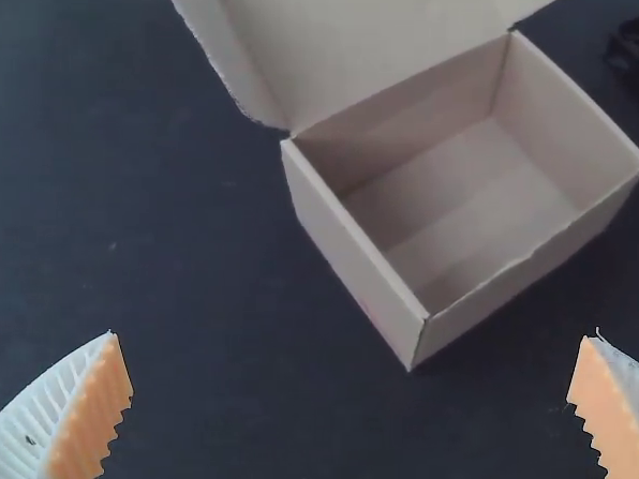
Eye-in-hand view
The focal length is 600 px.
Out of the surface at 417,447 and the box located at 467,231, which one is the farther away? the box located at 467,231
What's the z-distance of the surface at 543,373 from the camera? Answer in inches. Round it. 13 inches
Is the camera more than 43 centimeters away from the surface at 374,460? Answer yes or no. no
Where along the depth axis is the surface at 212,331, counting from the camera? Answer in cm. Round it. 36 centimeters
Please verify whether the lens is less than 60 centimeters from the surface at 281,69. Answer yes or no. yes
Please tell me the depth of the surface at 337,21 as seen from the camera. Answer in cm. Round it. 32 centimeters
